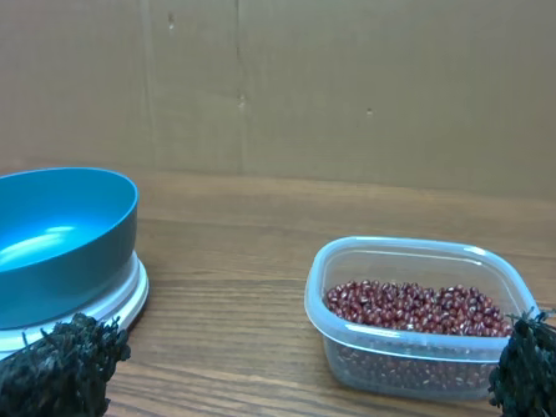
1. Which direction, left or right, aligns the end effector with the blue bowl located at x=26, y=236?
left
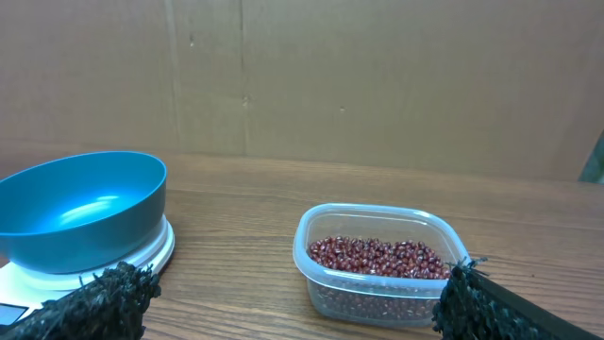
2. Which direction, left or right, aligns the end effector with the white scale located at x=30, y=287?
left
